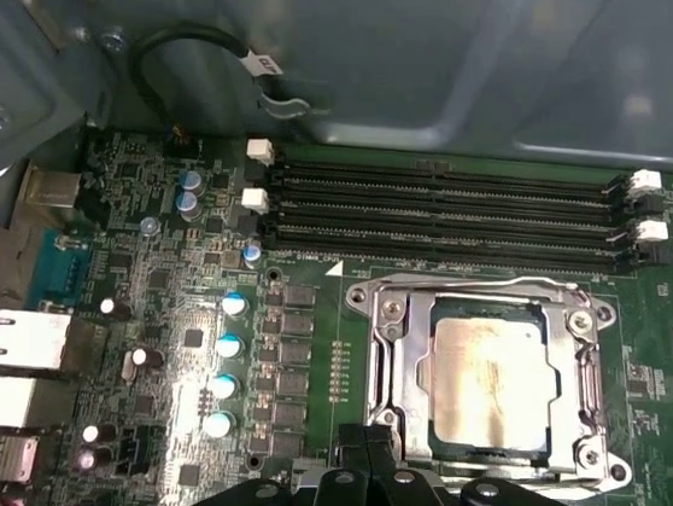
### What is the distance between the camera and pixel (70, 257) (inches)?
The depth is 6.9 in.

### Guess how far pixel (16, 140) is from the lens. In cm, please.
13.4 cm.

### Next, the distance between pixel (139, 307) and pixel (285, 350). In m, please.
Estimated: 0.057 m.

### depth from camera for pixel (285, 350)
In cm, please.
It's roughly 16.5 cm from the lens.

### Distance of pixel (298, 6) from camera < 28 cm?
yep

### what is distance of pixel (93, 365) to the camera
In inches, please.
6.6 in from the camera.

